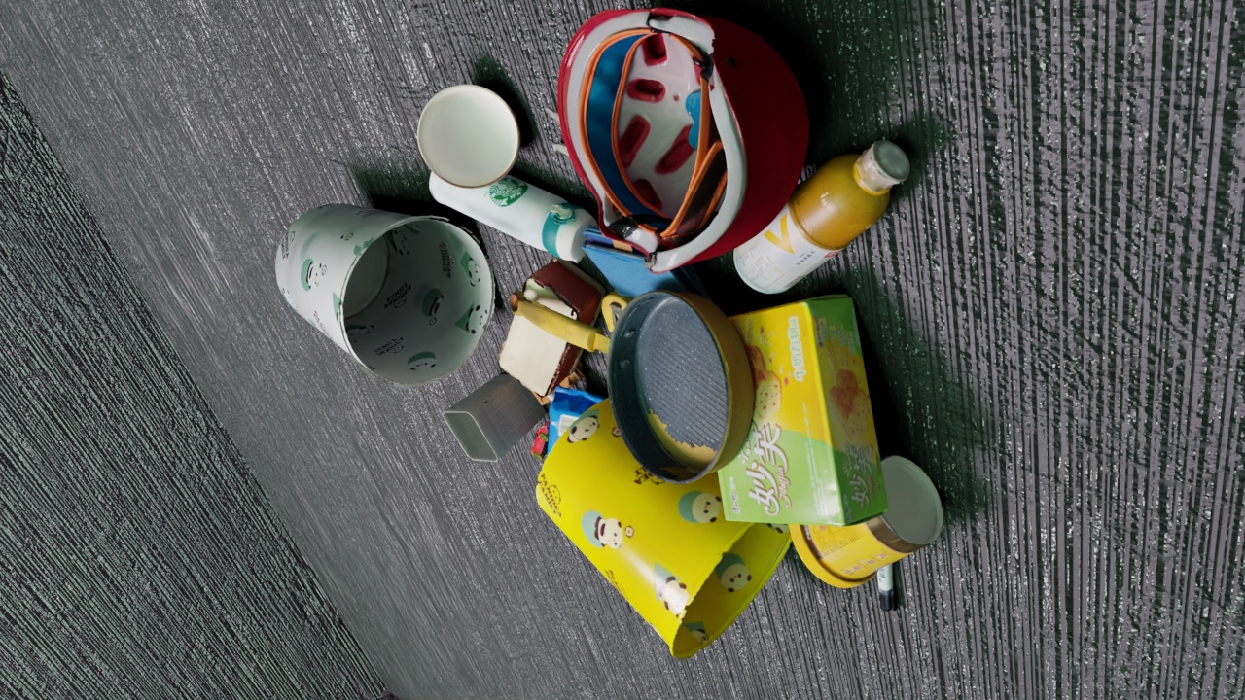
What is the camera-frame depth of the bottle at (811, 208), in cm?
76.5
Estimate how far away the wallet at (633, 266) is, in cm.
96.3
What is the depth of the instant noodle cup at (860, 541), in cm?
91.0
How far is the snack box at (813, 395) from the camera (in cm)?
87.0
